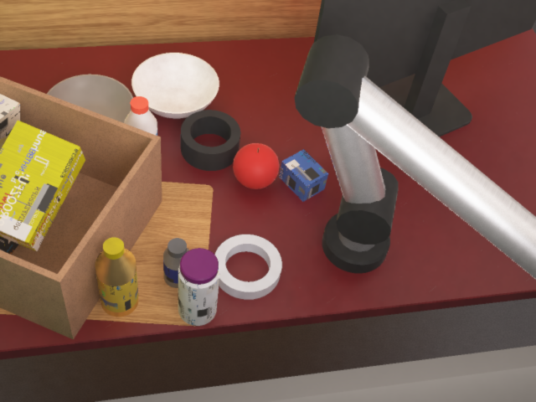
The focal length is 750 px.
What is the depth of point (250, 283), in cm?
122.7
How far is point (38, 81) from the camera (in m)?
1.491
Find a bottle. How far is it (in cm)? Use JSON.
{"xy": [173, 260], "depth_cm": 118.1}
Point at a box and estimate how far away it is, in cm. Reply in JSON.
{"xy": [303, 175], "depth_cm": 134.7}
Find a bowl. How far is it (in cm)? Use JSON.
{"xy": [176, 84], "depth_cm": 151.6}
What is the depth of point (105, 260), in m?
1.098
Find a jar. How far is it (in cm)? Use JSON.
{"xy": [198, 286], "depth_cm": 110.0}
